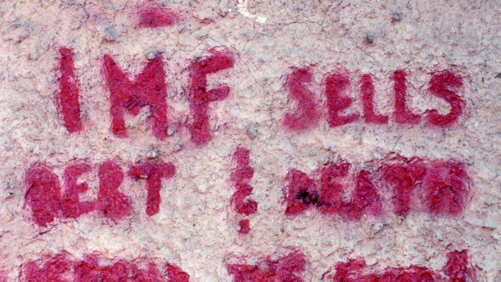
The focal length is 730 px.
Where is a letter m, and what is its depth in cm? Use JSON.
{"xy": [137, 95], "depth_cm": 60.6}
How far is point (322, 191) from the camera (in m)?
0.601
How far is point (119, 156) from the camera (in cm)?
60.1
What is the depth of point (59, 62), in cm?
60.5
